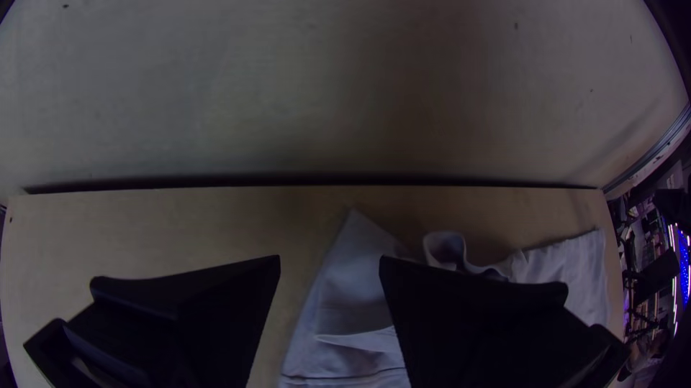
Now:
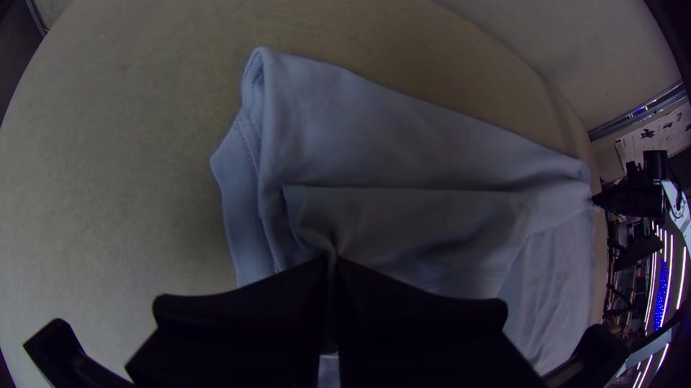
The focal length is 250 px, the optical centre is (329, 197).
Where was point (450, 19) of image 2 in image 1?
[474, 204]
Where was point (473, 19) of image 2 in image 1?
[502, 175]
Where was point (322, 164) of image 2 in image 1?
out of view
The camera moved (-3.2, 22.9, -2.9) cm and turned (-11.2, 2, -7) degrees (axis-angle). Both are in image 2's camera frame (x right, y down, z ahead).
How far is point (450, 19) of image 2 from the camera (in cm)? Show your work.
Same point in image 1: (474, 204)
Lens distortion: too large to triangulate
Depth by eye ≈ 24.7 cm
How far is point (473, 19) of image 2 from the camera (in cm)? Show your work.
Same point in image 1: (502, 175)
Lens distortion: too large to triangulate
Depth by eye ≈ 26.2 cm
